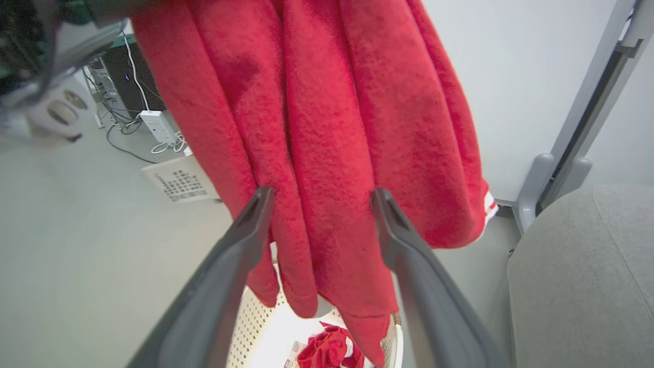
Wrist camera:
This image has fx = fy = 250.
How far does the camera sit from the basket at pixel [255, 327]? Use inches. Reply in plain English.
The basket at pixel [255, 327] sits about 20.1 inches away.
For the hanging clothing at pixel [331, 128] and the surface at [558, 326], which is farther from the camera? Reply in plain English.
The farther one is the surface at [558, 326].
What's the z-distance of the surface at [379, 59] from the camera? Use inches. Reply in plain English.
The surface at [379, 59] sits about 4.1 inches away.
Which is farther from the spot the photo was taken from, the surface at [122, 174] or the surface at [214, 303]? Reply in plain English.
The surface at [122, 174].
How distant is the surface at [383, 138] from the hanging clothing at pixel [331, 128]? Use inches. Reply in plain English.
About 1.0 inches.
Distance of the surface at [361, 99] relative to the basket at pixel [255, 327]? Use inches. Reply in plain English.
roughly 21.6 inches
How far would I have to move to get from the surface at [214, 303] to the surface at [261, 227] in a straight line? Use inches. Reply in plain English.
My estimate is 1.2 inches.
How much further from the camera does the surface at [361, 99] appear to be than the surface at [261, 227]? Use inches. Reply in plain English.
1.0 inches, approximately.
